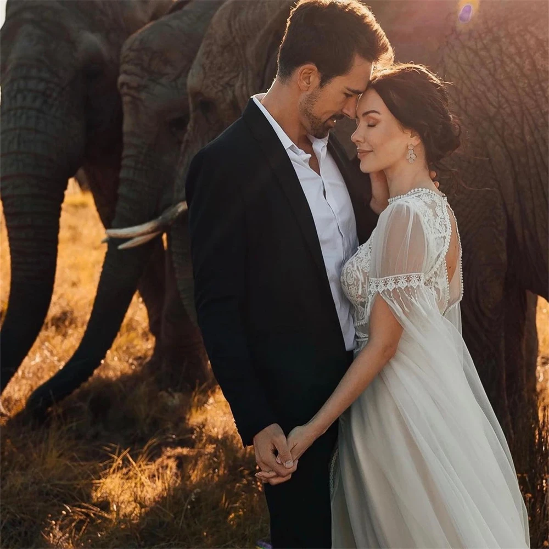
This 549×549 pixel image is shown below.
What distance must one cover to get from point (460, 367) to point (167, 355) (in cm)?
375

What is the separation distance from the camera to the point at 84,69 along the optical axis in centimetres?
566

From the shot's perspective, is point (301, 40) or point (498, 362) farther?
point (498, 362)

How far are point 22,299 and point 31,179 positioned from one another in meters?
0.74

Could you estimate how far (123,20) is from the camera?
19.4ft

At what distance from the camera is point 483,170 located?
3.69m

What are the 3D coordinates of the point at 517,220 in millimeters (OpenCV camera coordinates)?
(1057, -235, 3715)

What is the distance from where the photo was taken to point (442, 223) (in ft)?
8.33

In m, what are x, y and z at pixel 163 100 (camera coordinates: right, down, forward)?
(-0.69, -1.08, 5.29)

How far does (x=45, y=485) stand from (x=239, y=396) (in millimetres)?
2127

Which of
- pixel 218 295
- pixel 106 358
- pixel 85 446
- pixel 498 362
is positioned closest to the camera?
pixel 218 295

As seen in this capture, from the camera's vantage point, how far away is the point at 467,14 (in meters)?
3.76

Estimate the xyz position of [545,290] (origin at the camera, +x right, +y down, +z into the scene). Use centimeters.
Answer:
(116, 7, 368)

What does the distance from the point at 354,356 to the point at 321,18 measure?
3.41ft

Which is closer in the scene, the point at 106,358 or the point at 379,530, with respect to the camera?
the point at 379,530

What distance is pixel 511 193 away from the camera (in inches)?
145

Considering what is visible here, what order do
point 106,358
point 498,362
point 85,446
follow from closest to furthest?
point 498,362
point 85,446
point 106,358

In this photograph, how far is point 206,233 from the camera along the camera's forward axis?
8.17 feet

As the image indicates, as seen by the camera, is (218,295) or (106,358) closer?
(218,295)

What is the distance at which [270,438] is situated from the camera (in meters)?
2.42

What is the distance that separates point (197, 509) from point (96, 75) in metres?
3.14

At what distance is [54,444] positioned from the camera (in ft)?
15.3

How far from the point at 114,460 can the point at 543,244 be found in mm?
2551
